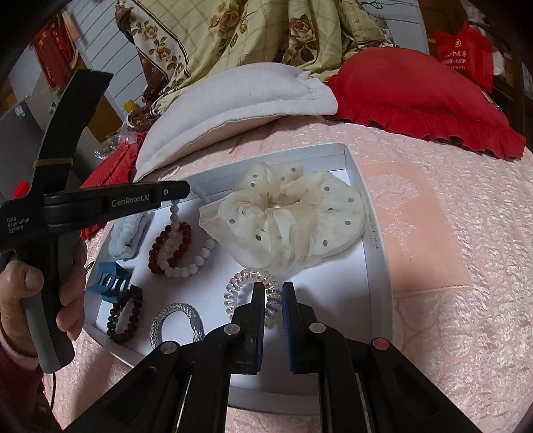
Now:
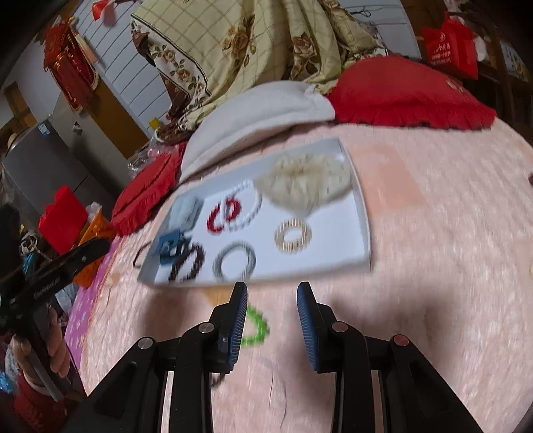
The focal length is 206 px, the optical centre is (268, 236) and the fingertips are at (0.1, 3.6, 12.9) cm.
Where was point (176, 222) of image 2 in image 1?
[116, 247]
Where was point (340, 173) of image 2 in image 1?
[348, 210]
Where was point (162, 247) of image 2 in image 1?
[101, 279]
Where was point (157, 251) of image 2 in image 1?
[97, 282]
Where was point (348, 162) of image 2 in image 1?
[359, 184]
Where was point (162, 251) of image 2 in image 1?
[100, 284]
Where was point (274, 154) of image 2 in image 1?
[248, 158]
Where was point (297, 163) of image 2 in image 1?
[278, 181]
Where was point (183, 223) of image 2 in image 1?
[123, 250]
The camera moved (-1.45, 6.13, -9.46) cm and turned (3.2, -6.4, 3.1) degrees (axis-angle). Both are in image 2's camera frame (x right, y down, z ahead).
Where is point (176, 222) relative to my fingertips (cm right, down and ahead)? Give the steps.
Same point in image 1: (116, 247)
Lens distortion: too large to triangulate
Estimated depth ≈ 33.2 cm
Right of the camera ≈ -15.9 cm
Down from the camera ≈ -2.5 cm
From the fingertips = (right, down, depth) - fingertips = (-15.9, -2.5, 33.2) - (0.1, 3.6, 12.9) = (-16.0, -6.1, 20.3) cm
Between the fingers? no
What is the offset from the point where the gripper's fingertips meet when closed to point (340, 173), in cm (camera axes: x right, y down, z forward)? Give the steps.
Same point in image 1: (348, 210)
Lens distortion: too large to triangulate
Estimated depth ≈ 22.7 cm
Right of the camera ≈ 8.7 cm
Down from the camera ≈ -7.5 cm
From the fingertips = (right, down, depth) - fingertips = (8.7, -7.5, 22.7) - (0.1, 3.6, 12.9) = (8.6, -11.1, 9.8) cm
Between the fingers? no
